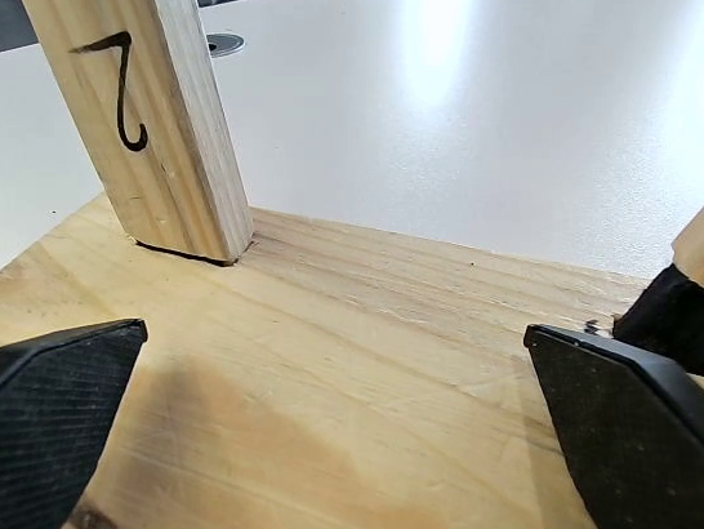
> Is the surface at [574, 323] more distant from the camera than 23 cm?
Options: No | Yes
No
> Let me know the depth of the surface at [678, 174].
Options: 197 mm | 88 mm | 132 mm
197 mm
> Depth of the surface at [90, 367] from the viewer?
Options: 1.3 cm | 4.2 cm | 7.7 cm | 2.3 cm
7.7 cm
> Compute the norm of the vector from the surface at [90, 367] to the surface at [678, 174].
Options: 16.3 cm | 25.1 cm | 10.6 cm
25.1 cm
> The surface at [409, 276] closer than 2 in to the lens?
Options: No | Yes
No
